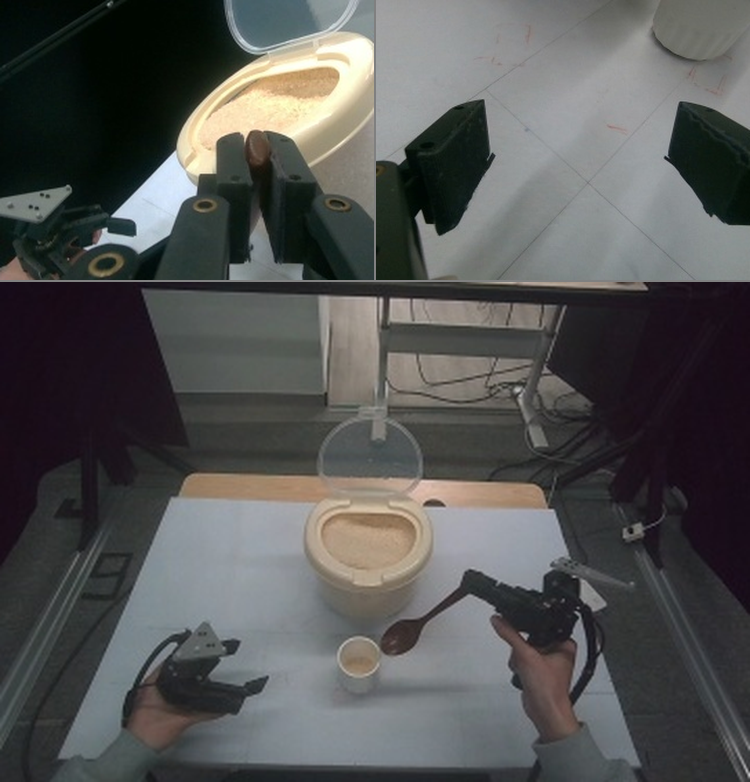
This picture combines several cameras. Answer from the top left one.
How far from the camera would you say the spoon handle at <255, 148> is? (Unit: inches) Around 3.9 in
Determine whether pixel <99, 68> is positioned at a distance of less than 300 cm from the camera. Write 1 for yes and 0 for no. 1
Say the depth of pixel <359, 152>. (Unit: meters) Around 0.207 m
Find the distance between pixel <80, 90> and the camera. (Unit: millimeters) Around 1172 mm
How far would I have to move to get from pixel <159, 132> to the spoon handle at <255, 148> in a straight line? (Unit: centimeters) Around 125.6 cm
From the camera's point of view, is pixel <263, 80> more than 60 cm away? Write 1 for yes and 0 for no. 0
